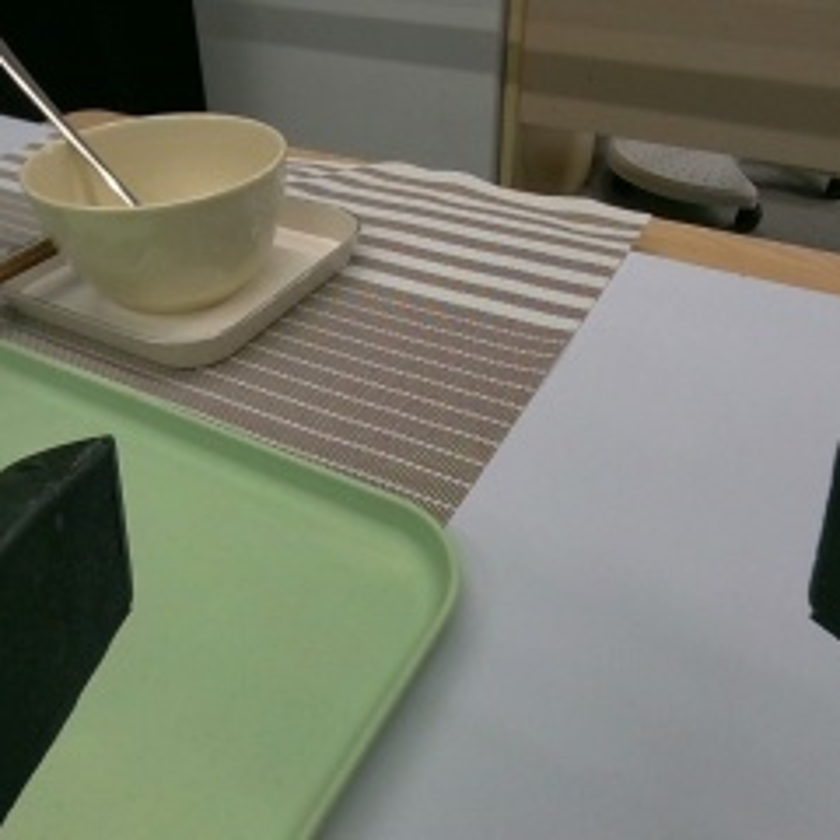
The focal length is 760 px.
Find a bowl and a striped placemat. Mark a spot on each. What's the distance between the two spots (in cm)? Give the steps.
Bowl: pixel (173, 253), depth ≈ 32.3 cm
Striped placemat: pixel (383, 383), depth ≈ 32.4 cm
Gap in the image plane ≈ 10.5 cm
Depth gap = 32.4 − 32.3 = 0.1 cm
Total distance = √(gap in the image plane² + depth gap²) = √(10.5² + 0.1²) = 10.5 cm
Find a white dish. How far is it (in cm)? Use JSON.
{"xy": [187, 341], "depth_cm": 32.2}
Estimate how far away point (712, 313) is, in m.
0.362
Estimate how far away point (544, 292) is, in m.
0.380
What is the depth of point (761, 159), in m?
1.301
